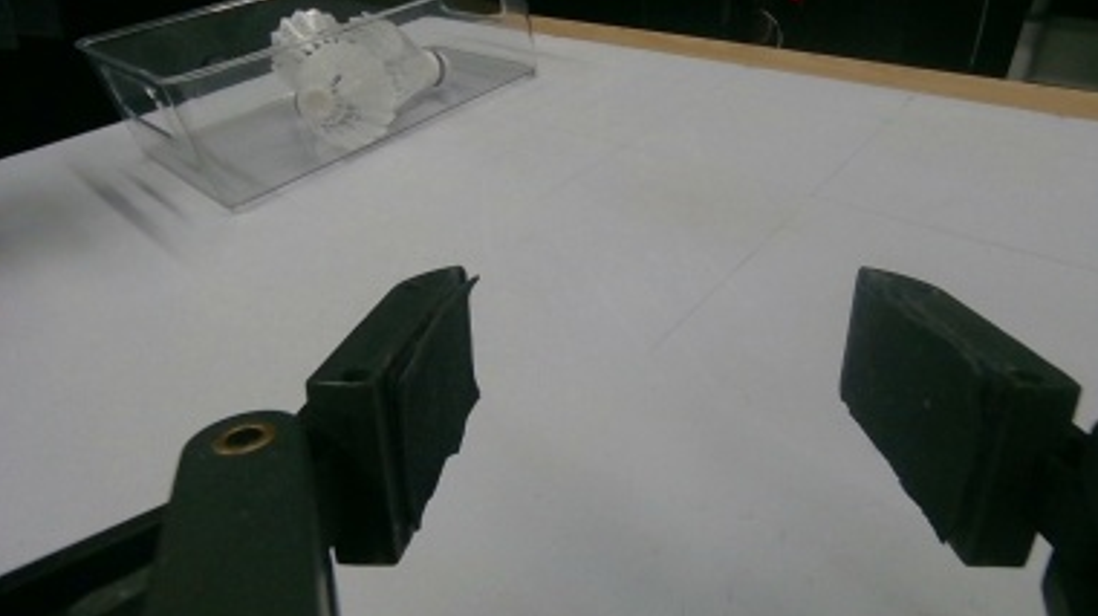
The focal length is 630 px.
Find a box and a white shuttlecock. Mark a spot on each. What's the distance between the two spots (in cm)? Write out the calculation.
Box: pixel (247, 85), depth: about 32.8 cm
White shuttlecock: pixel (342, 85), depth: about 37.0 cm
Difference across the image: about 3.6 cm
Depth difference = 37.0 - 32.8 = 4.2 cm
Distance = sqrt(difference across the image^2 + depth difference^2) = sqrt(3.6^2 + 4.2^2) = 5.5 cm
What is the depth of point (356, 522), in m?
0.072
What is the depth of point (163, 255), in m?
0.324
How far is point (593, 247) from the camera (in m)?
0.293
